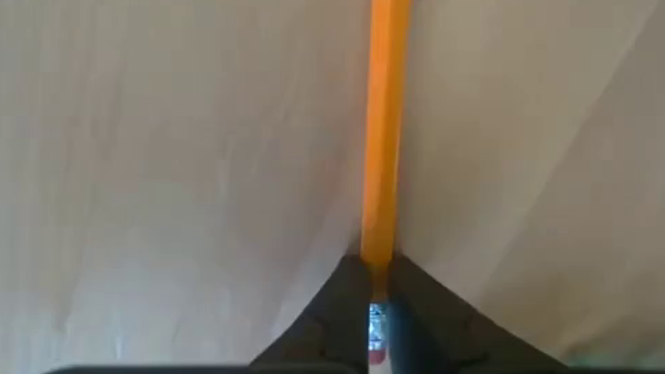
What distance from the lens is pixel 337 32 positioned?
0.248 ft

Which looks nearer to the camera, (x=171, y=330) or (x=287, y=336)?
(x=287, y=336)

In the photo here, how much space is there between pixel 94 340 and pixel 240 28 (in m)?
0.07

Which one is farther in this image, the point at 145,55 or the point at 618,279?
the point at 618,279

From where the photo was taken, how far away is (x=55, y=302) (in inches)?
3.21

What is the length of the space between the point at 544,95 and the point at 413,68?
1.02 inches

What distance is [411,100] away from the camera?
8.1 cm

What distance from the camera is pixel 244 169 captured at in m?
0.08

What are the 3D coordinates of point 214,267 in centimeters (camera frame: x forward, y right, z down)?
(8.4, -2.2, 1.5)

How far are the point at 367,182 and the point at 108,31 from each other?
5.0 cm

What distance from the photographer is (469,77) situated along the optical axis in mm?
81

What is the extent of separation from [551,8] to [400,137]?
34 mm

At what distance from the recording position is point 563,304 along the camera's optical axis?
10.0 centimetres

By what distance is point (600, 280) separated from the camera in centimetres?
9.9

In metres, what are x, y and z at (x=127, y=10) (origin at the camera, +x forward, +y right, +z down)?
(0.070, -0.032, -0.027)

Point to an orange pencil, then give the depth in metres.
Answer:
[384, 113], 0.081 metres

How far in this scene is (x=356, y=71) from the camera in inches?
3.07
